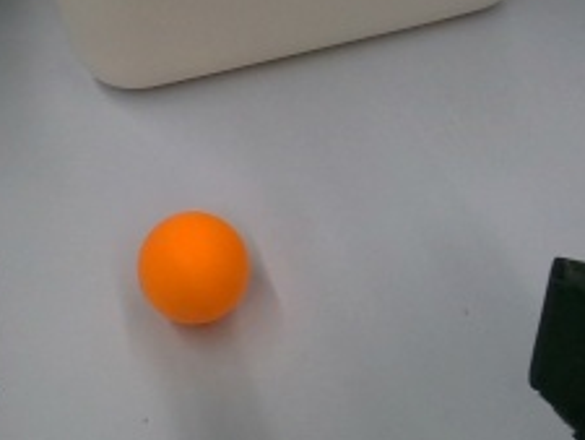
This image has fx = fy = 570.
What distance separates the spot at <357, 272> from the camera?
(A) 34.0 cm
(B) 22.8 cm
(C) 50.5 cm
=> B
From where this photo was taken, how far away is the spot at <349, 430>?
(A) 19.4 cm
(B) 39.7 cm
=> A
Checking: how far is the spot at <152, 55> from my camera right now?
(A) 13.5 cm
(B) 24.7 cm
(C) 45.1 cm
=> B
Report the point-to-point distance between the spot at <97, 110> and the spot at <349, 430>.
(A) 30.1 cm
(B) 18.2 cm
=> B
Which is closer to where the photo was taken from, the spot at <456, 50> or the spot at <97, 110>?
(A) the spot at <456, 50>
(B) the spot at <97, 110>
=> B
How much distance lies between the spot at <357, 272> and the spot at <185, 170>, point to point?
(A) 8.6 cm
(B) 15.9 cm
(C) 4.7 cm
(D) 2.6 cm
=> A
So how far is the spot at <152, 55> from the spot at <22, 55>?
(A) 24.4 cm
(B) 14.5 cm
(C) 40.9 cm
(D) 8.7 cm
=> D
